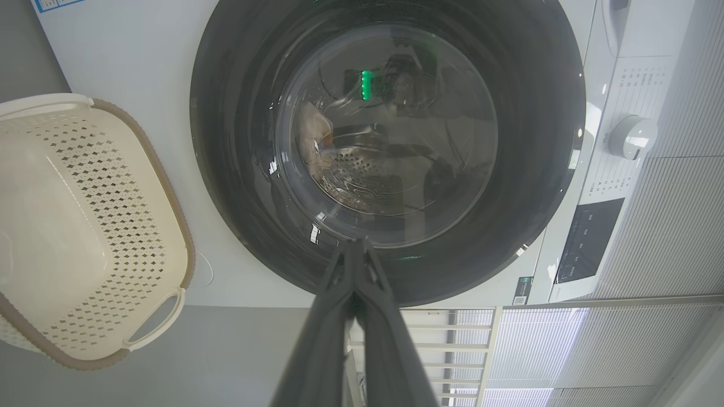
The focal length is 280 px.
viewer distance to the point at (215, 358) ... 0.670 meters
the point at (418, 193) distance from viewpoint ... 0.395 meters
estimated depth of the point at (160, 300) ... 0.389 meters
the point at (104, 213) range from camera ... 0.402 meters
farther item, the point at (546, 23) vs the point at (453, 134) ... the point at (453, 134)
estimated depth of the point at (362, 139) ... 0.385 meters
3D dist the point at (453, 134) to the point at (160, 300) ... 0.473 meters
